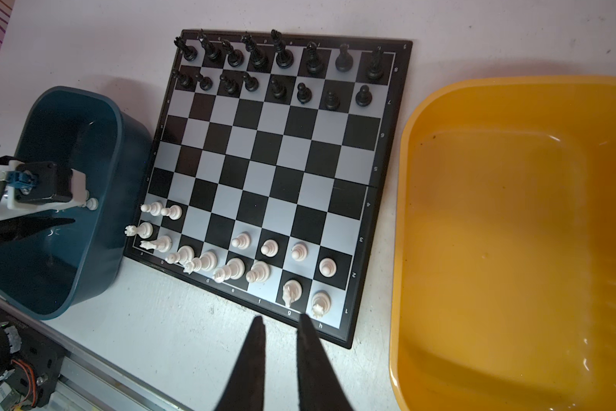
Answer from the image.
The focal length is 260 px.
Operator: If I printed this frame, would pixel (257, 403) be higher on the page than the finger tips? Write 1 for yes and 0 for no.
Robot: 0.
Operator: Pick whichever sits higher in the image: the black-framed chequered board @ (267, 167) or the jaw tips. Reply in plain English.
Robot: The black-framed chequered board @ (267, 167) is higher in the image.
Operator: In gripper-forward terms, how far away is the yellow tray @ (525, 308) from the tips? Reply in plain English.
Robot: The yellow tray is 3.3 inches ahead.
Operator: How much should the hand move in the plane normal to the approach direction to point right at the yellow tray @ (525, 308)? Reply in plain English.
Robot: It's 8.2 inches right and 3.8 inches down in the gripper's frame.
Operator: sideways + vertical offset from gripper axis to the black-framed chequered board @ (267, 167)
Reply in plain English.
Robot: Shift 0.3 inches left and 1.1 inches down.
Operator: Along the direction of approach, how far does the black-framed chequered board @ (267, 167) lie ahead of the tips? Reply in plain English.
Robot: The black-framed chequered board is 7.8 inches ahead.
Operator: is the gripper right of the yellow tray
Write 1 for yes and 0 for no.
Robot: 0
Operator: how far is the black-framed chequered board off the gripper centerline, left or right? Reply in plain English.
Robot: Looks like 0.3 inches left.
